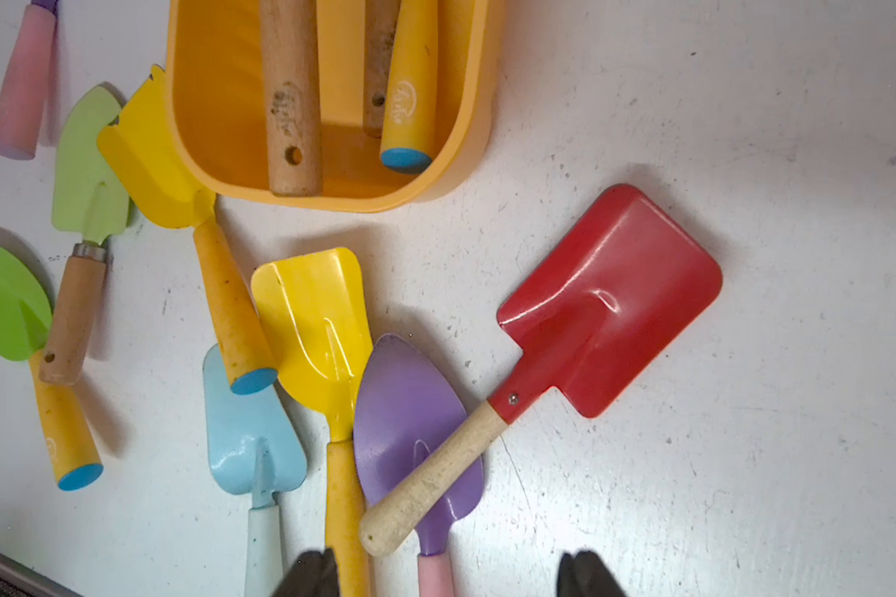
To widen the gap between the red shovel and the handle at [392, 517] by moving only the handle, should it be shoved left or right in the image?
Left.
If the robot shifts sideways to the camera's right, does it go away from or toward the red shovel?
Toward.
